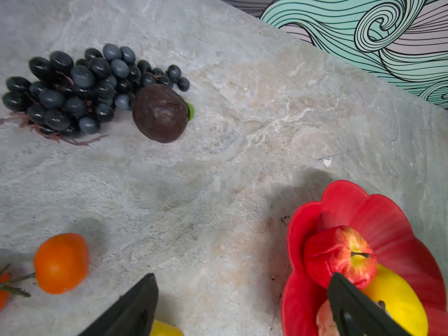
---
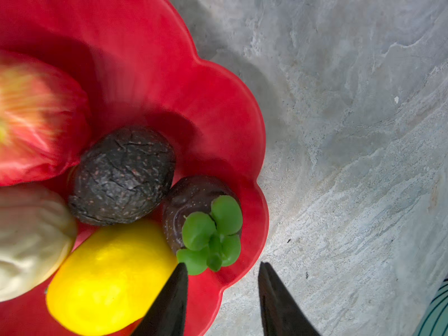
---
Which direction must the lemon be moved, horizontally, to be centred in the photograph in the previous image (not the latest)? left
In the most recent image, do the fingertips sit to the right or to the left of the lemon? right
